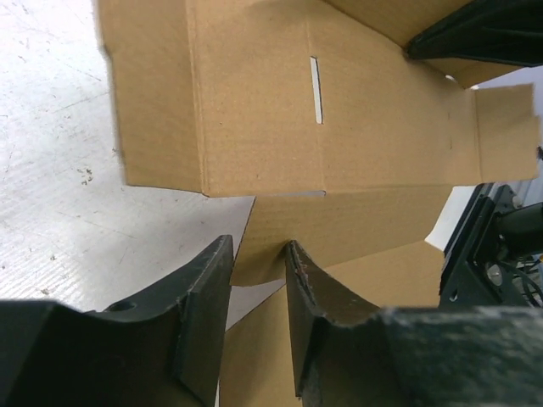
Need the closer of the spot at pixel (395, 161) and the spot at pixel (456, 125) to the camera.
=> The spot at pixel (395, 161)
Could you tell me how far apart the spot at pixel (395, 161) and the spot at pixel (89, 221) really are? No need to be exact.
=> 20 cm
Report the depth value at the spot at pixel (89, 221). No need to be exact.
=> 21 cm
Who is nearer to the camera, the spot at pixel (132, 61) or the spot at pixel (299, 253)?
=> The spot at pixel (132, 61)
How far from the spot at pixel (135, 131) is the spot at pixel (132, 61)? No need to be exact.
=> 2 cm
